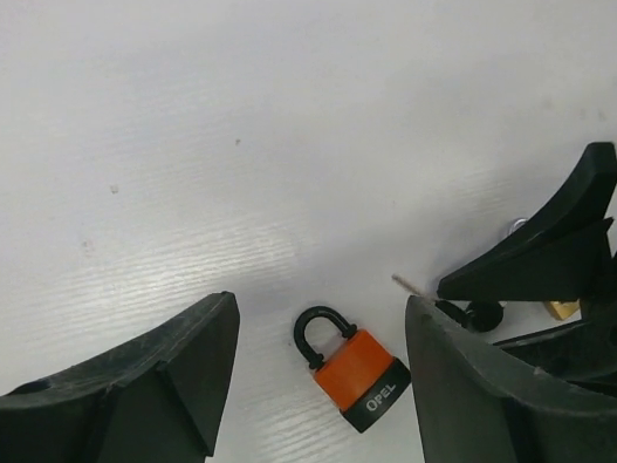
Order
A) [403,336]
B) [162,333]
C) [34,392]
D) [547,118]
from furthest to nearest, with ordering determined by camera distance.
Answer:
[547,118] → [403,336] → [162,333] → [34,392]

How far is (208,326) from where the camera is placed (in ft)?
0.38

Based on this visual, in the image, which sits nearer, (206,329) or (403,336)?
(206,329)

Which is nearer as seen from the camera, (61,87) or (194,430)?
(194,430)

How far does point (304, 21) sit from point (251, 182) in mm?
112

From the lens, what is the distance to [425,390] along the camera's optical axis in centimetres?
11.1

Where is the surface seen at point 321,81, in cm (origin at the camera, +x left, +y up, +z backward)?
(-0.9, 9.6, -29.8)

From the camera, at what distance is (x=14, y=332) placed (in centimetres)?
25.3

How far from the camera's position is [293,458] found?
267 mm

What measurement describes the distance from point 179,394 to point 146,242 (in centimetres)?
18.8

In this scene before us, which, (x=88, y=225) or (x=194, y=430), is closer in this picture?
(x=194, y=430)

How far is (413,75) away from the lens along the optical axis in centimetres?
30.9

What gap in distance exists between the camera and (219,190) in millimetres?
280

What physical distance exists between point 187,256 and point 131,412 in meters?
0.20

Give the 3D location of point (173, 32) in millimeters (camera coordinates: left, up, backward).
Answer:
(82, 121, -288)

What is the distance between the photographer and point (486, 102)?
1.035ft

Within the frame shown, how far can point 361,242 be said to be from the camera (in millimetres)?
289

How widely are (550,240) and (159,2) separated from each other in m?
0.26

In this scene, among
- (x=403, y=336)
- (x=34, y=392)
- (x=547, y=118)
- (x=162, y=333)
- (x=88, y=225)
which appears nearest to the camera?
(x=34, y=392)

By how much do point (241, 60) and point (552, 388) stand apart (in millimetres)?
270

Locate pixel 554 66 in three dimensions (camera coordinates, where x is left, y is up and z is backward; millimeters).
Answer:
(-180, 121, -328)

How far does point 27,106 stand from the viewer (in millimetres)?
269

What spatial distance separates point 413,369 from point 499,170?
22.5cm
